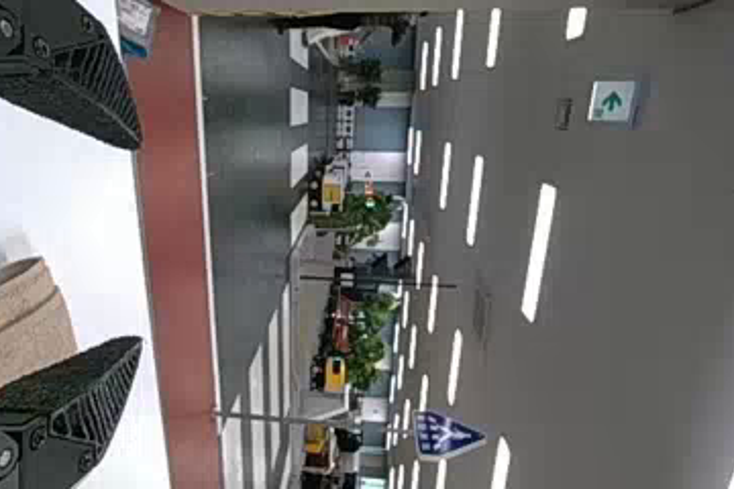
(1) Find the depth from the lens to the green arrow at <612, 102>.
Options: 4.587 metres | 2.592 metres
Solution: 2.592 metres
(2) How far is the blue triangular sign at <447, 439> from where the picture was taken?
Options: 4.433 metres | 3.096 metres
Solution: 3.096 metres
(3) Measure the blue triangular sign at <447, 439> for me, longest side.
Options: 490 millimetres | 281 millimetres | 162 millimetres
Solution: 490 millimetres
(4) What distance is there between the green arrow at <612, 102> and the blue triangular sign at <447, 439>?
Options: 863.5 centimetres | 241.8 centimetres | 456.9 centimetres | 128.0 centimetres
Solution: 241.8 centimetres
